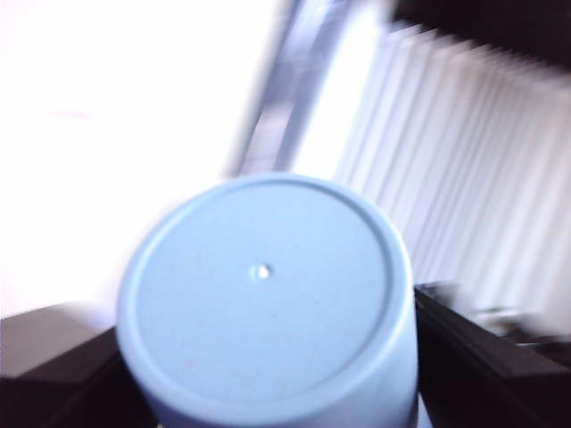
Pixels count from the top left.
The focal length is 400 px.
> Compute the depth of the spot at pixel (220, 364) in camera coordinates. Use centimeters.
The spot at pixel (220, 364) sits about 7 cm away.
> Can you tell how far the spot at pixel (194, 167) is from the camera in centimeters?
About 120 cm from the camera.
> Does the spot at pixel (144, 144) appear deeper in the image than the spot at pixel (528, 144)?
no
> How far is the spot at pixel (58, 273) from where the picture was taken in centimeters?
It's 93 cm away.
